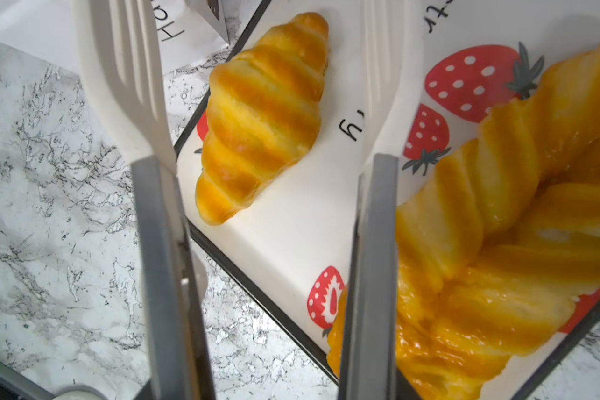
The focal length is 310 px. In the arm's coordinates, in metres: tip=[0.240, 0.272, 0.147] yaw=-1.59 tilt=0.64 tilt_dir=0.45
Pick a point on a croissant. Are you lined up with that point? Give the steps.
Croissant: pixel (264, 121)
Where the gripper would land if lowered straight down: (337, 279)
Error right in the picture ~ -0.034 m
Error up in the picture ~ 0.094 m
Picture right, in the arm's axes = (cos(yaw), sin(yaw)) = (cos(-1.59), sin(-1.59)) = (-0.019, -1.000)
Picture up, in the arm's axes = (-sin(yaw), cos(yaw)) = (1.000, -0.019)
Move = error right * picture right + error up * picture up = -0.034 * (-0.019, -1.000) + 0.094 * (1.000, -0.019) = (0.095, 0.032) m
Goal = tip + move = (0.240, 0.272) + (0.095, 0.032) = (0.335, 0.304) m
Distance to move = sqrt(0.095**2 + 0.032**2) = 0.100 m
Lined up (within 0.02 m)? 0.100 >= 0.02, so no
